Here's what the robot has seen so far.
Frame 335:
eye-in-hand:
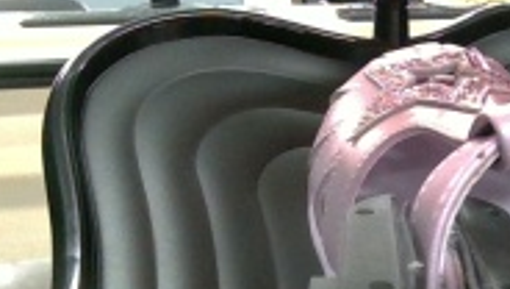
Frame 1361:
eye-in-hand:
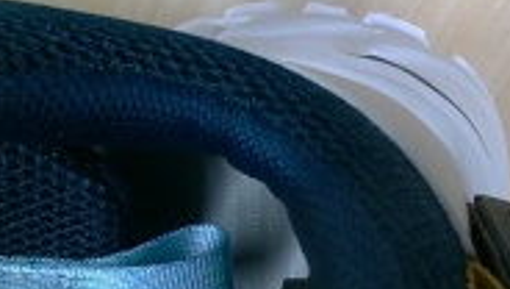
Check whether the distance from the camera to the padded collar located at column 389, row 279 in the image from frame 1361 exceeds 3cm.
yes

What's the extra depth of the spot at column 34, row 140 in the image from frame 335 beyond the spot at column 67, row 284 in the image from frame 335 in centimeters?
Estimated 100.5cm.

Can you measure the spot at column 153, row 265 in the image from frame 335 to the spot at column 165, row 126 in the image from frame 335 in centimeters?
About 6.6cm apart.

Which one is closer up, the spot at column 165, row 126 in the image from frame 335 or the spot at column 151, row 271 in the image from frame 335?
The spot at column 151, row 271 in the image from frame 335 sits closer.

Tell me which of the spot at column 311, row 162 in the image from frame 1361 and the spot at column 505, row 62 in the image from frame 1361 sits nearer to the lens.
That's the spot at column 311, row 162 in the image from frame 1361.

